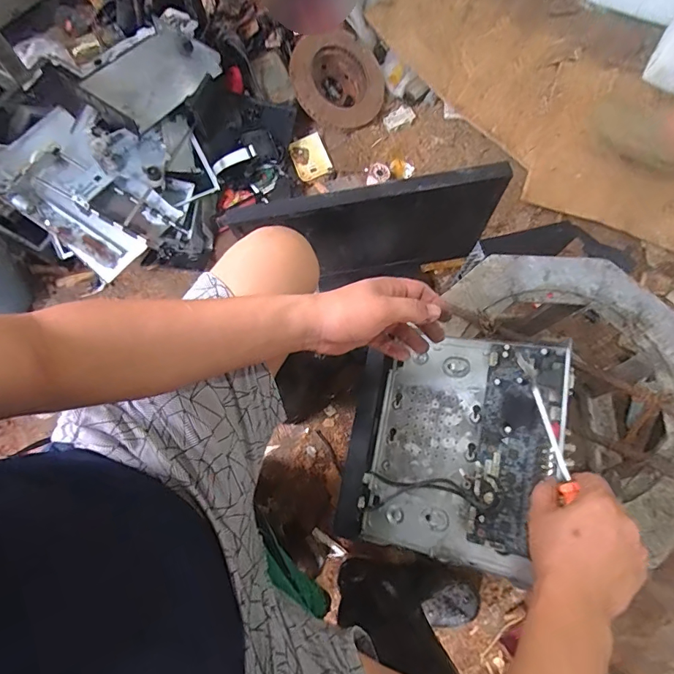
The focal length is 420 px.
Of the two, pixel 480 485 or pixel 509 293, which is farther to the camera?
pixel 509 293

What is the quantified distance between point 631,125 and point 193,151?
106.5 centimetres

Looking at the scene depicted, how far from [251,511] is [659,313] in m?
0.582

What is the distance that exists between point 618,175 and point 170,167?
1.056 meters

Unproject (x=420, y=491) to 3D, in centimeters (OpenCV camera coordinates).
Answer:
(9.8, 18.2, 49.7)

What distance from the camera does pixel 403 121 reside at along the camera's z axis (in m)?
1.107

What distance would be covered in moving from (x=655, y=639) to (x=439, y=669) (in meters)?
0.375

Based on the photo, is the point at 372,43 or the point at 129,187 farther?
the point at 372,43

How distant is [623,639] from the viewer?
0.643 m

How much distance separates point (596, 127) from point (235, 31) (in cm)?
92.9

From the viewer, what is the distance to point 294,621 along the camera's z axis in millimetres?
441

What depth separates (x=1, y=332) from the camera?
0.960 ft

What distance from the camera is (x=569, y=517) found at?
34.6 centimetres

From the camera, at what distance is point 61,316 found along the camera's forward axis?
0.320 meters

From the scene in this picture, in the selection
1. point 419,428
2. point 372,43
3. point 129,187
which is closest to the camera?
point 419,428

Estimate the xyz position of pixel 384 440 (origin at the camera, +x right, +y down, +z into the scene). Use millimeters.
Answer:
(60, 130, 530)

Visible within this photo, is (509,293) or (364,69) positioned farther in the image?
(364,69)

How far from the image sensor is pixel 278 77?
1073 mm

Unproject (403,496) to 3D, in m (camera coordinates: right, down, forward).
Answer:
(0.078, 0.189, 0.500)

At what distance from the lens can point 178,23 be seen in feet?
3.374

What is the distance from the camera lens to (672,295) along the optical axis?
99.0 centimetres

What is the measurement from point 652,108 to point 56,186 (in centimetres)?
143.2

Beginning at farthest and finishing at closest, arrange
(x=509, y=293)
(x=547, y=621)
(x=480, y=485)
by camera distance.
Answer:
1. (x=509, y=293)
2. (x=480, y=485)
3. (x=547, y=621)
